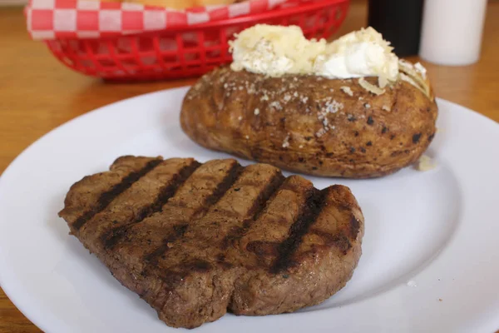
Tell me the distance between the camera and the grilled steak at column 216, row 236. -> 351 mm
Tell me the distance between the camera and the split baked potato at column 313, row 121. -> 425 mm
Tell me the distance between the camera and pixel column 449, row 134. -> 453 mm
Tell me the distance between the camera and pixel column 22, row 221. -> 388 mm
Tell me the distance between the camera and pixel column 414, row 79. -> 443 mm
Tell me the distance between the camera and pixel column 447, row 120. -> 464 mm
